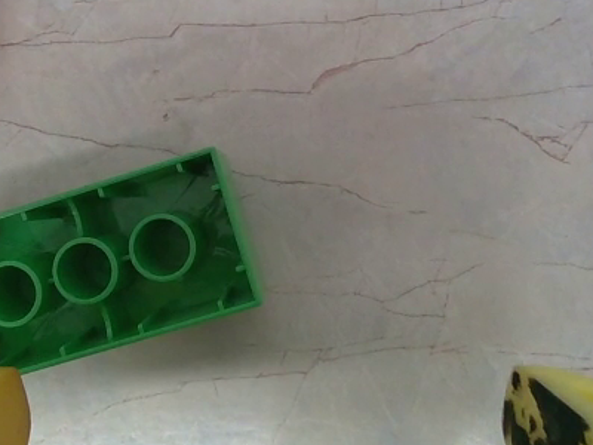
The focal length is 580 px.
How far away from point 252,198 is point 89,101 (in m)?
0.04

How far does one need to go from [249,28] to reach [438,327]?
0.08 m

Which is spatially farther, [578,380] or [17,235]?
[17,235]

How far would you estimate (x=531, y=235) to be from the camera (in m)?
0.13

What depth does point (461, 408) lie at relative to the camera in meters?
0.14

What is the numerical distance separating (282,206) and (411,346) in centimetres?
4.2

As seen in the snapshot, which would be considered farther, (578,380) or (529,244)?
(529,244)

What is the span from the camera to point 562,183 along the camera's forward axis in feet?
0.44

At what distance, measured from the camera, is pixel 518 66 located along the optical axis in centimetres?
13.2

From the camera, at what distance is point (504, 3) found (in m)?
0.13

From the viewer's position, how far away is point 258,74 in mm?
131

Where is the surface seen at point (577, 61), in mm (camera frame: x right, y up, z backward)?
(63, 36, -132)

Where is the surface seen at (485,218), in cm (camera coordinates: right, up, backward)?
(4.2, 0.1, -13.3)

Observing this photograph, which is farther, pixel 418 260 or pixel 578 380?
pixel 418 260

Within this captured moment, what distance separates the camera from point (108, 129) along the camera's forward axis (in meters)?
0.13

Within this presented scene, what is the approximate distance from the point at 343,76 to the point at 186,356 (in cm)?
7.3

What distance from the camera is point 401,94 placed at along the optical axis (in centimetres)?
13.2
